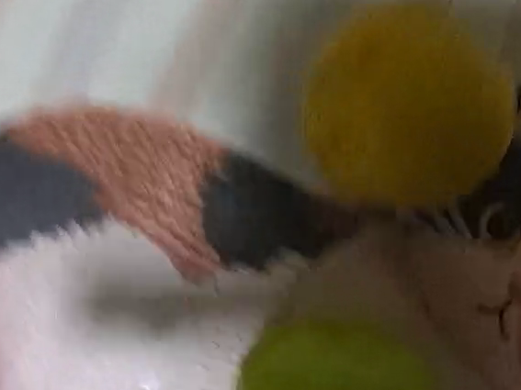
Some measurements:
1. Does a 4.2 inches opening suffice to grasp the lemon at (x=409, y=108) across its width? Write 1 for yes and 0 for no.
1
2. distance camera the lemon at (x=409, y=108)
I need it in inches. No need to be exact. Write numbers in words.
five inches
